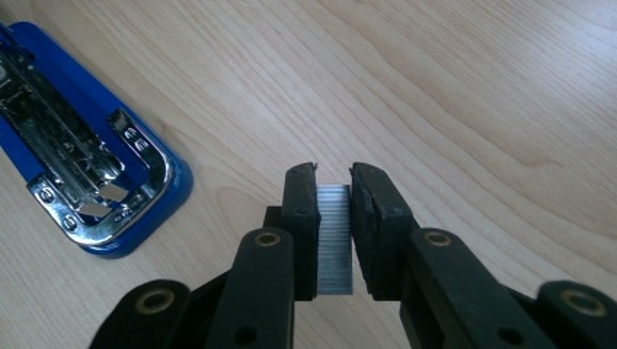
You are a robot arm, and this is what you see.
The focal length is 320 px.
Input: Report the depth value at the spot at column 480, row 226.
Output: Maybe 148 millimetres.
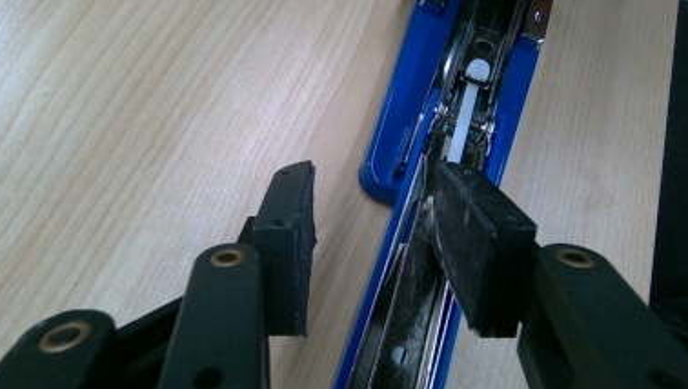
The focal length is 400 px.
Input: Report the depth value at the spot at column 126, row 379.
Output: Maybe 62 millimetres.
